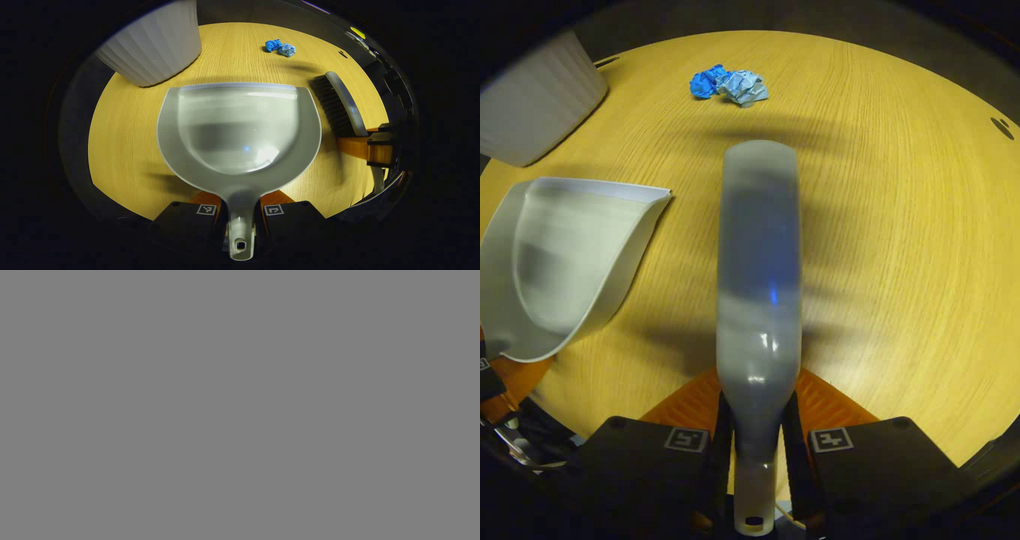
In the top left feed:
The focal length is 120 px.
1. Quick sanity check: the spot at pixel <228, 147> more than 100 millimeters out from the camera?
yes
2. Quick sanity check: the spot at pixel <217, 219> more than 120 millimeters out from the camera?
no
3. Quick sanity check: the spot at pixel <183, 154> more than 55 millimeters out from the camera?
yes
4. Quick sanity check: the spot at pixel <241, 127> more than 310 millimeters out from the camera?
no
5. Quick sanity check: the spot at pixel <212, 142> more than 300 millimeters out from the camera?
no
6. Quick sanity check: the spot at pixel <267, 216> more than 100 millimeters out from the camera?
no
